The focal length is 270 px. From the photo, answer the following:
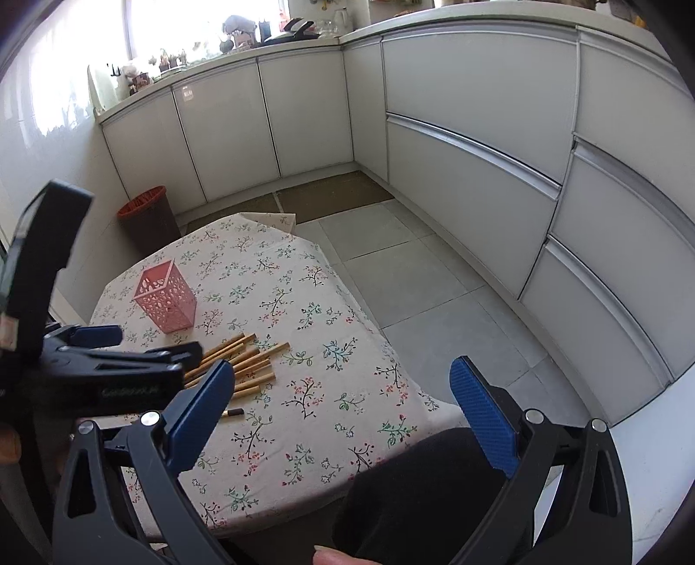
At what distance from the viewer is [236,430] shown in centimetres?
28.2

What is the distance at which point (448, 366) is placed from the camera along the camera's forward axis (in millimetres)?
584

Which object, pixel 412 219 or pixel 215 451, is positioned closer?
pixel 215 451

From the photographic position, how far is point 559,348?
18.19 inches

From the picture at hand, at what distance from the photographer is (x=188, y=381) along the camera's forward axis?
33.3 centimetres

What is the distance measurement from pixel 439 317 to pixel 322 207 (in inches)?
28.71

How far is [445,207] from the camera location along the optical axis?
2.532 feet

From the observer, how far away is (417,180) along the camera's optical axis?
0.855 meters

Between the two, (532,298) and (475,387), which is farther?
(532,298)

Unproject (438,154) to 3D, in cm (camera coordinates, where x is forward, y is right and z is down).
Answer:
(69.4, 28.4, -39.5)

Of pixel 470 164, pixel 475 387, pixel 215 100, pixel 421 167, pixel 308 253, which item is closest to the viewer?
pixel 475 387

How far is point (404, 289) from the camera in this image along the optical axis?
771 mm

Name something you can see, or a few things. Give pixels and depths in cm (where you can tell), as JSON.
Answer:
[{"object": "grey tiled floor", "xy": [413, 278], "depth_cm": 79.4}, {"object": "dark-clothed leg", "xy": [413, 491]}]

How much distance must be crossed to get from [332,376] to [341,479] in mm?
133

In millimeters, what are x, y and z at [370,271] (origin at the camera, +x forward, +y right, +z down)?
(839, 86, -51)

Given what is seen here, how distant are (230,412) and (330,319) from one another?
0.638ft

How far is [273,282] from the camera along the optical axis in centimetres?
46.2

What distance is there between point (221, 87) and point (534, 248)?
1.292 meters
